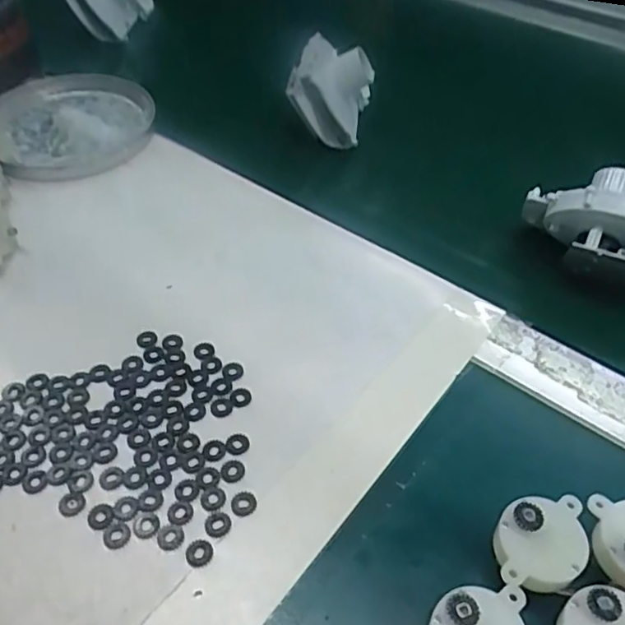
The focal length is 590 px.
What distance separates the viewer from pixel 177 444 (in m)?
0.274

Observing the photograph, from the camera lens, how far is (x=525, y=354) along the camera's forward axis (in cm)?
31.5

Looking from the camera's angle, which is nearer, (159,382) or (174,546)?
(174,546)

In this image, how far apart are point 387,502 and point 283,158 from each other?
52.9cm

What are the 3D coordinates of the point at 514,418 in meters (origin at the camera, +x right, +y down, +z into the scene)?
(0.099, 0.052, 0.290)

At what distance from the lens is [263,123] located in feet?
2.106

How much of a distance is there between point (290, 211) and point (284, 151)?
0.329 m

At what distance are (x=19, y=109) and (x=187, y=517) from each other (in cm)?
39.3

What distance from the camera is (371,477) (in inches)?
10.46

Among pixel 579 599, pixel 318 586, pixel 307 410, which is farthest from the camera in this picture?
pixel 307 410

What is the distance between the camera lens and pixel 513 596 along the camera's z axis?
210 millimetres

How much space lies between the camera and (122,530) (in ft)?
0.808

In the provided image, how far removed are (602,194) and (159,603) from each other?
0.291m

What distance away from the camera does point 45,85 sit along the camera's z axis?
48.9 centimetres

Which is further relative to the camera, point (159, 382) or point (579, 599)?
point (159, 382)

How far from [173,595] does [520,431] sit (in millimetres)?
171

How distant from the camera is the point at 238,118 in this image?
0.597 meters

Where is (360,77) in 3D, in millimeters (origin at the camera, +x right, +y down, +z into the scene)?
(37, -183, 462)

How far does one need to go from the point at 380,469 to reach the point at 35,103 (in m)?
0.429

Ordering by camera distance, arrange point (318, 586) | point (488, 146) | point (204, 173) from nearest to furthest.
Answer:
point (318, 586)
point (204, 173)
point (488, 146)

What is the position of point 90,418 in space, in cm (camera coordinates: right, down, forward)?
(-10.6, 5.1, 28.3)

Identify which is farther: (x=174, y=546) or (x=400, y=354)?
(x=400, y=354)

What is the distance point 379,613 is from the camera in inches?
8.97
